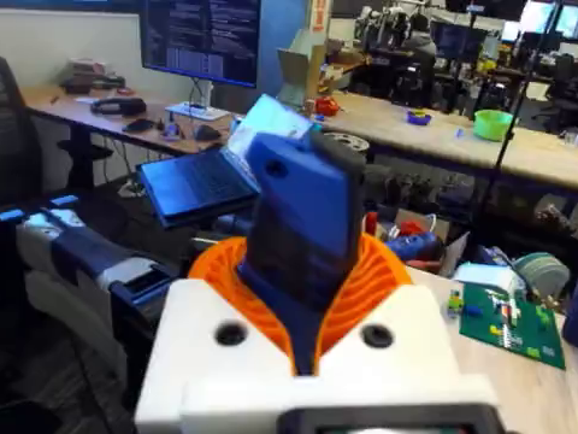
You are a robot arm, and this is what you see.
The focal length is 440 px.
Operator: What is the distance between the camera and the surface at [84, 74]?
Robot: 2.1 meters
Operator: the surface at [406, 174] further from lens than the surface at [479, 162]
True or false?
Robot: True
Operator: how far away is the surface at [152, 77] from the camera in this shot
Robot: 2.8 meters
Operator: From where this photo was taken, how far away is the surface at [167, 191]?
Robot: 1.1 meters
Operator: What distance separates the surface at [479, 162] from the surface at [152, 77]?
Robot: 2.0 meters
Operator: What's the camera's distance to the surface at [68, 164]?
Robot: 2.4 meters
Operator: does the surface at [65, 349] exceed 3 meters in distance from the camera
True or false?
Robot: False
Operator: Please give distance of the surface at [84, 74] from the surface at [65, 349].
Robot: 1.3 meters
